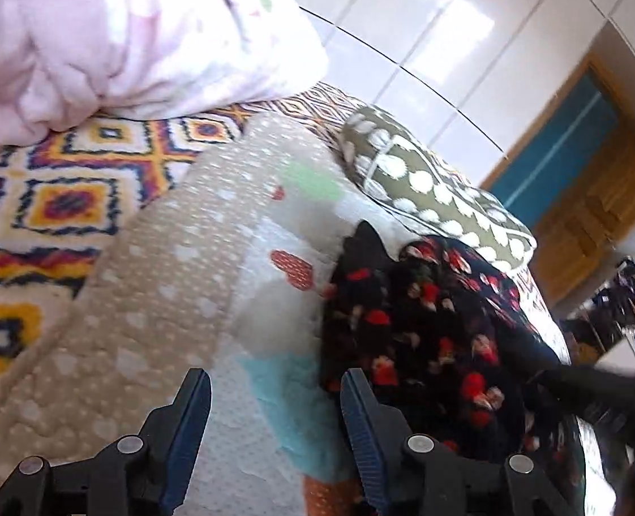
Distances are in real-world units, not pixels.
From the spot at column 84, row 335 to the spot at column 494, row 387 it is 22.0 centimetres.
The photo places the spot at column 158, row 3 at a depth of 20.8 centimetres.
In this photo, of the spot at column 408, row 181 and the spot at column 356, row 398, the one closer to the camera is the spot at column 356, row 398.
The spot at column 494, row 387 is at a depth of 15.8 centimetres.
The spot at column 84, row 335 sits 15.1 centimetres from the camera.
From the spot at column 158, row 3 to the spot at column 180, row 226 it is 19.5 centimetres.
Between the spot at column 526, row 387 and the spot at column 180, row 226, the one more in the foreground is the spot at column 526, row 387.
